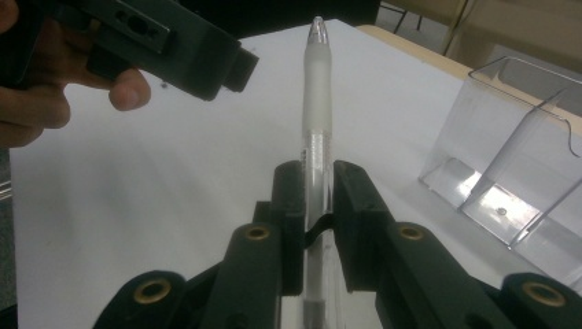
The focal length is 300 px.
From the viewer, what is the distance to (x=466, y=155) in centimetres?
21.6

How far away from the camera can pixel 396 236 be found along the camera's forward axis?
0.07m

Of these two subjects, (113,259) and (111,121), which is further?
(111,121)

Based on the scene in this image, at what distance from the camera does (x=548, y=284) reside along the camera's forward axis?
0.177ft

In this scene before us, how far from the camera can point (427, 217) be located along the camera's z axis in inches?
9.29

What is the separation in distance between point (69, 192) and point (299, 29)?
1.376ft

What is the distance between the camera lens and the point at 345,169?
0.09 meters

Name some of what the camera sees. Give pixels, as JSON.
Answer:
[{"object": "frosted clear pen", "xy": [316, 103]}]

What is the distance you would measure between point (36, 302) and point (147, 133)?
161mm

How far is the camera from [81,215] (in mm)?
221

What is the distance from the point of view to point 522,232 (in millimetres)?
204

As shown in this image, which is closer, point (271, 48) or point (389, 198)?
point (389, 198)

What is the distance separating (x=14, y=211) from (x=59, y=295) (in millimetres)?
90

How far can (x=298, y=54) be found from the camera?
1.440 feet

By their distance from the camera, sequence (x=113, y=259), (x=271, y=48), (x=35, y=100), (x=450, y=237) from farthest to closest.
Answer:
1. (x=271, y=48)
2. (x=450, y=237)
3. (x=113, y=259)
4. (x=35, y=100)

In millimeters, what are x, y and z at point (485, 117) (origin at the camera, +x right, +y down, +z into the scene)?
(127, -31, 194)

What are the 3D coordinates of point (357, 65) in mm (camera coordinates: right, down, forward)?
(95, -141, 423)
